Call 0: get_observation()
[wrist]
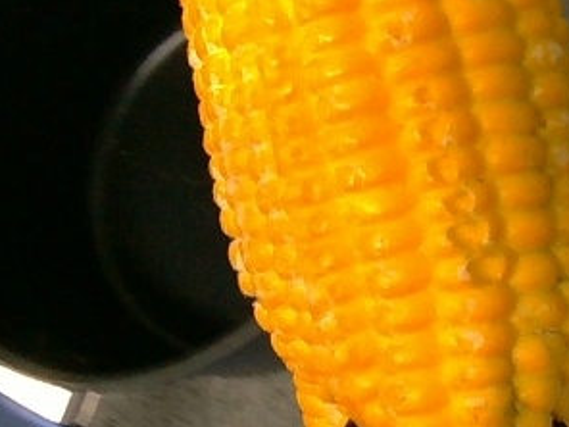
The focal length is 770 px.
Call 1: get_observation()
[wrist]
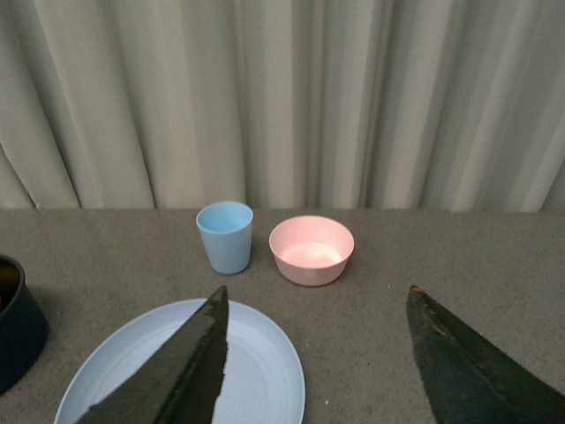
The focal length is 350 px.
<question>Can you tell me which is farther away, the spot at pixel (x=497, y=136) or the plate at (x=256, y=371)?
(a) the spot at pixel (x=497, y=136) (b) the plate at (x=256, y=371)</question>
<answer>a</answer>
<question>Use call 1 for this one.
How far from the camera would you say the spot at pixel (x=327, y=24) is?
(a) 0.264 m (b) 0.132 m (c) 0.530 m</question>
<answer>c</answer>
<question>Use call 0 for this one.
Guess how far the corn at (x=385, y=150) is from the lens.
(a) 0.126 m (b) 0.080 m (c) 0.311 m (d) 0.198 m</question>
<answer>b</answer>
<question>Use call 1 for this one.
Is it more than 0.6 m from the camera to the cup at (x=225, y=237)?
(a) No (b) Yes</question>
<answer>a</answer>
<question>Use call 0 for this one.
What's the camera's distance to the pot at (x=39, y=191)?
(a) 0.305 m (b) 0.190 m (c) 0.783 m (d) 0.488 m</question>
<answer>a</answer>
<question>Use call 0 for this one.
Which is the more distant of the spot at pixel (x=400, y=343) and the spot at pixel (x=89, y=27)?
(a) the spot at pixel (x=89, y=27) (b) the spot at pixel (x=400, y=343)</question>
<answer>a</answer>
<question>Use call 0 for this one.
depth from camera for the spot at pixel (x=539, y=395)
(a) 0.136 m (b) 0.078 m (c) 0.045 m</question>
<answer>b</answer>
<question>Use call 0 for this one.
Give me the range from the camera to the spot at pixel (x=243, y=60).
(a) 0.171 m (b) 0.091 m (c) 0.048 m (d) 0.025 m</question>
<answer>b</answer>
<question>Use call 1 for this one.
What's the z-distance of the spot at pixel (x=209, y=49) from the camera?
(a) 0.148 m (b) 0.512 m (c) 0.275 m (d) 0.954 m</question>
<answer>b</answer>
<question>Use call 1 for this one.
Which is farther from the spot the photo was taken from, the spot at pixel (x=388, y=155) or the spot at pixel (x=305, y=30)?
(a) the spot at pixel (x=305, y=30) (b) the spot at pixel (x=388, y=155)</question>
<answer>b</answer>
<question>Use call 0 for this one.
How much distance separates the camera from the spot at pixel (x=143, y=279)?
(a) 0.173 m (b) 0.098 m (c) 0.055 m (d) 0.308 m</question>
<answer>d</answer>
